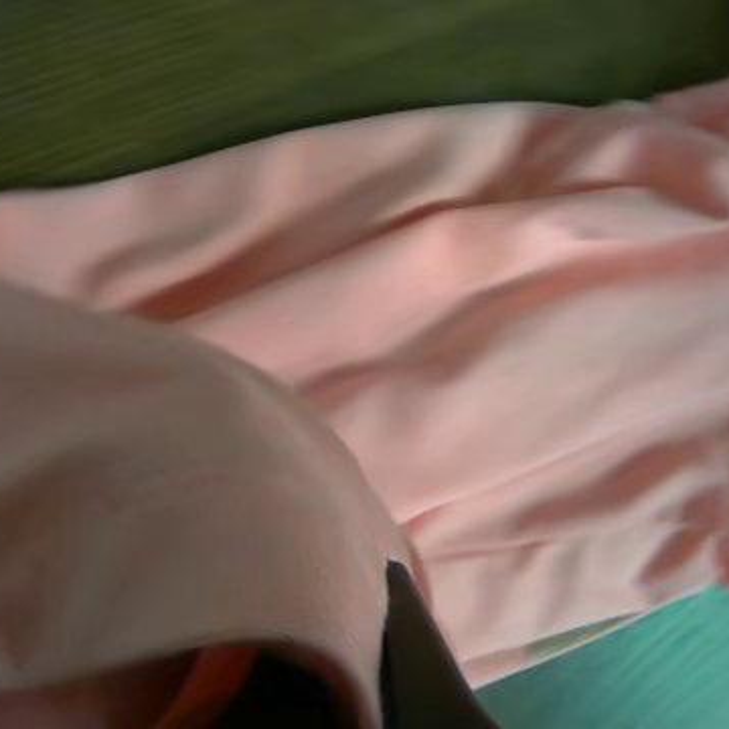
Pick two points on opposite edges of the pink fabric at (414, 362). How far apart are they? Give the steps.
Actual size: about 17.8 cm
Edges: (372, 120), (470, 677)
Apparent size = sqrt((470 - 372)^2 + (677 - 120)^2) = 566 px
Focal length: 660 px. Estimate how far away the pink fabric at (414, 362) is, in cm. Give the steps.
Depth = focal length * actual size / apparent size = 660 * 17.8 / 566 = 20.8 cm
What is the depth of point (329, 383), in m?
0.171
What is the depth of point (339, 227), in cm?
17.0
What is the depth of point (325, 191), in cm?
17.2
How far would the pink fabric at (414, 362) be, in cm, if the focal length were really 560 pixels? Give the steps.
Depth = focal length * actual size / apparent size = 560 * 17.8 / 566 = 17.6 cm
